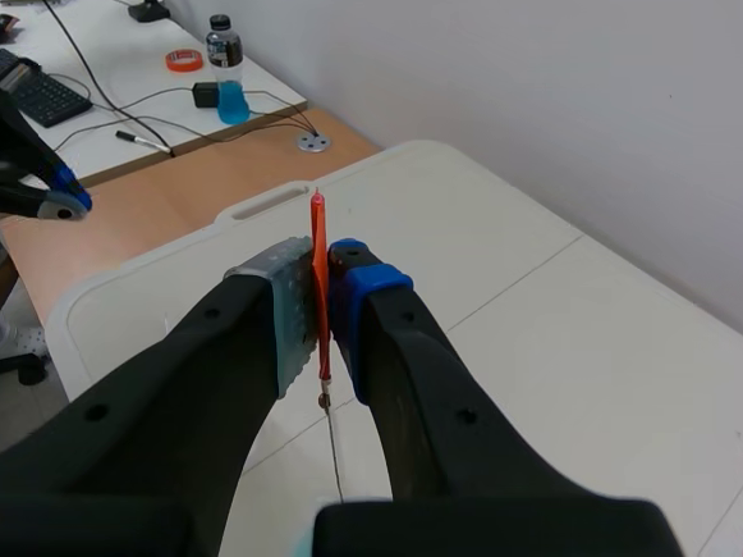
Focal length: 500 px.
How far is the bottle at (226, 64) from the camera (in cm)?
102.3
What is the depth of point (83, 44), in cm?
132.7
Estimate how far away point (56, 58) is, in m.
1.26
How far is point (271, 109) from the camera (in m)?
1.15
